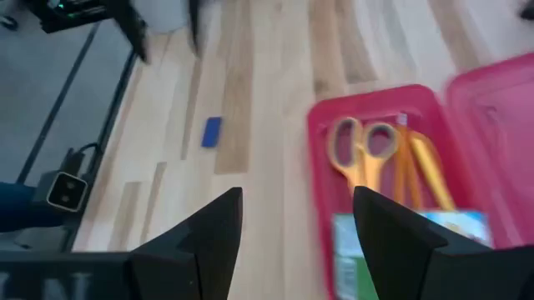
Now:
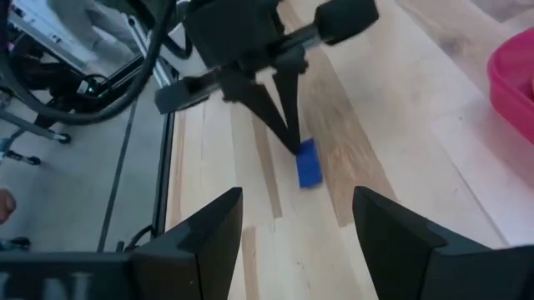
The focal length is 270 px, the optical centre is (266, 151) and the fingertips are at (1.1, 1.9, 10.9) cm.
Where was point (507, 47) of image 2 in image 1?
[323, 104]
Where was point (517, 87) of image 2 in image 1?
[319, 132]
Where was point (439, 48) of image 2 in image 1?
[312, 85]
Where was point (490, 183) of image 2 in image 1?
[291, 175]
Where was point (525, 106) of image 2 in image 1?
[317, 145]
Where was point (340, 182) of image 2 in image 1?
[224, 150]
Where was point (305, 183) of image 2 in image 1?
[206, 144]
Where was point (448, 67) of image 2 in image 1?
[310, 99]
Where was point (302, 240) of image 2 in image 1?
[191, 176]
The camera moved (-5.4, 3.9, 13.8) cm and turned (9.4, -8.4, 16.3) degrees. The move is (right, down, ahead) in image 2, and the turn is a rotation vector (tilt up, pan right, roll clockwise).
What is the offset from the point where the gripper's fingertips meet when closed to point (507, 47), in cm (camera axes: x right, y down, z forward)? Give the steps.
Same point in image 1: (323, 104)
Lens distortion: small
Corrected for the turn = (323, 104) rotated by (-9.4, 8.4, -16.3) degrees = (354, 127)
Disparity in x = 354 - 507 = -153 px
Pixels from centre = 354 - 266 = 88 px
Depth = (focal length · move right - pixels from centre · move ahead) / disparity = (270 · (-5.4) - 88 · 13.8) / (-153) = (-1458 - 1214.4) / (-153) = -2672.4 / (-153) = 17.5 cm
Right of the camera ≈ 15.8 cm
Down from the camera ≈ -6.8 cm
From the fingertips = (right, down, depth) - fingertips = (15.8, -6.8, 17.5) - (1.1, 1.9, 10.9) = (14.7, -8.7, 6.6) cm
Between the fingers? no
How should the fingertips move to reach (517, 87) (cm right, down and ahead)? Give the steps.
Same point in image 1: (319, 132)
Lens distortion: small
Corrected for the turn = (319, 132) rotated by (-9.4, 8.4, -16.3) degrees = (359, 156)
Disparity in x = 359 - 517 = -158 px
Pixels from centre = 359 - 266 = 93 px
Depth = (focal length · move right - pixels from centre · move ahead) / disparity = (270 · (-5.4) - 93 · 13.8) / (-158) = (-1458 - 1283.4) / (-158) = -2741.4 / (-158) = 17.4 cm
Right of the camera ≈ 16.4 cm
Down from the camera ≈ -4.1 cm
From the fingertips = (right, down, depth) - fingertips = (16.4, -4.1, 17.4) - (1.1, 1.9, 10.9) = (15.3, -6.0, 6.5) cm
Between the fingers? no
